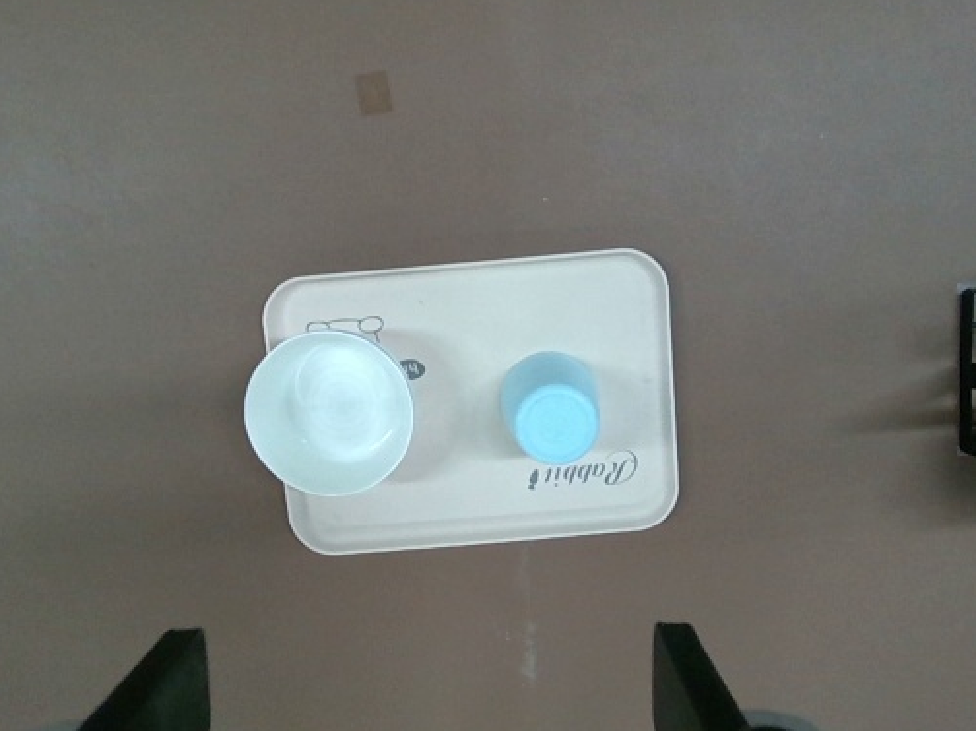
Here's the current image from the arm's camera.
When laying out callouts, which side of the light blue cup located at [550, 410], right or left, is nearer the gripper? left
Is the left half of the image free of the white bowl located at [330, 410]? no
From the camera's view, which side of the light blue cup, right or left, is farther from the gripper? right
